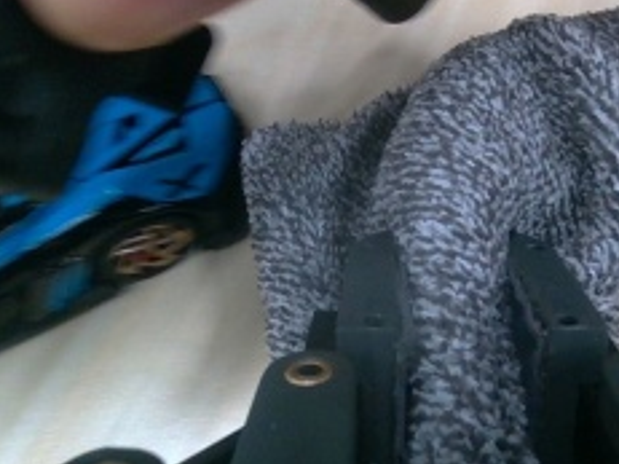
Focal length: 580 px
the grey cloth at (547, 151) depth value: 9cm
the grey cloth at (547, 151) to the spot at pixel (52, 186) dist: 7cm
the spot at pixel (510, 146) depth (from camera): 9cm
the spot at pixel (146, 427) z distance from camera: 13cm
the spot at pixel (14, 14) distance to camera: 7cm
